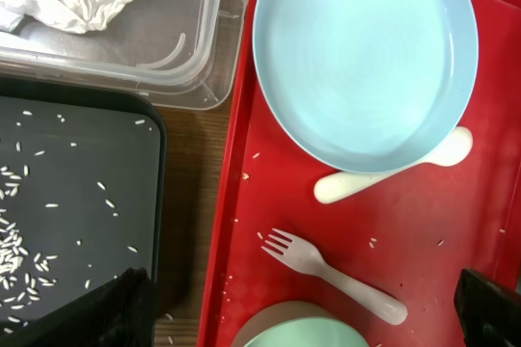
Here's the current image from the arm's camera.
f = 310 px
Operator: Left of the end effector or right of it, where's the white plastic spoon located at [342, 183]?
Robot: My answer: right.
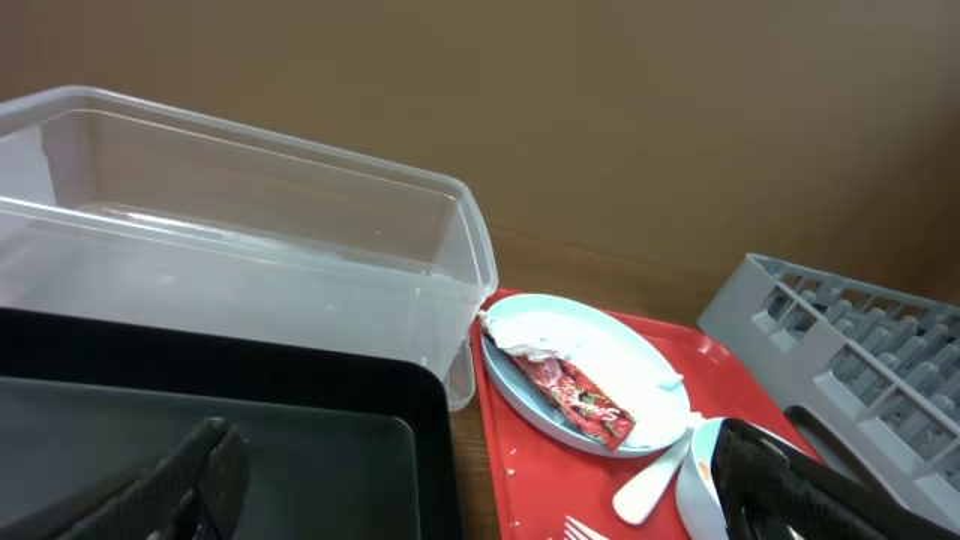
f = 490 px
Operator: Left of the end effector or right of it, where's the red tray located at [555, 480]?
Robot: My answer: right.
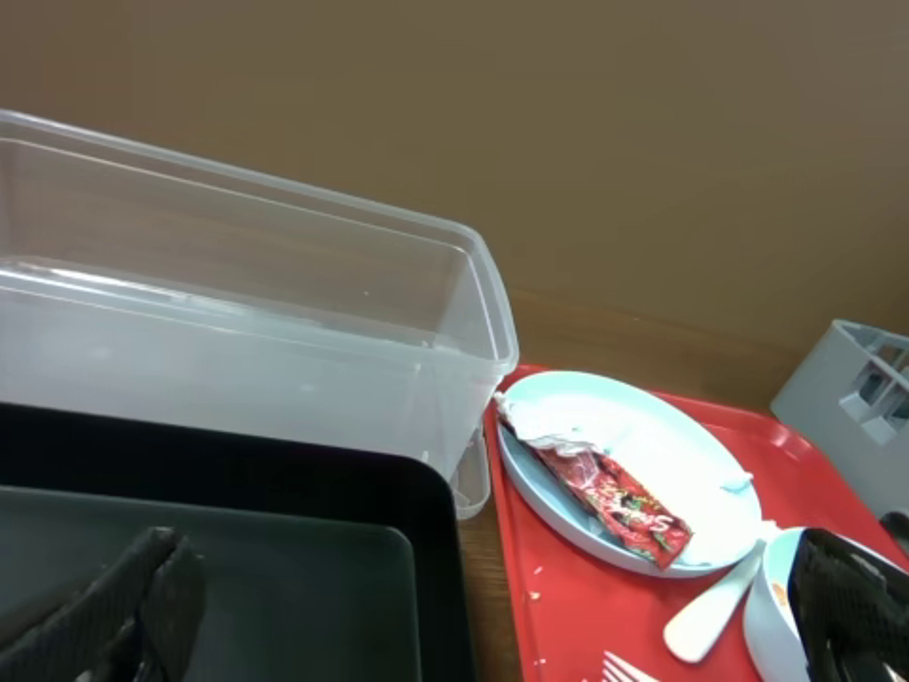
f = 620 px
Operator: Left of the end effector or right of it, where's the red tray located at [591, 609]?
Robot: My answer: right.
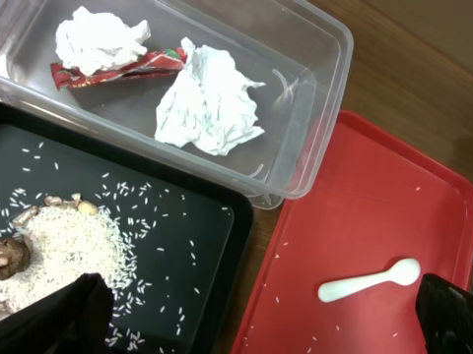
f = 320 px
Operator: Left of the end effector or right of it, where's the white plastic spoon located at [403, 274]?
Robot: My answer: right.
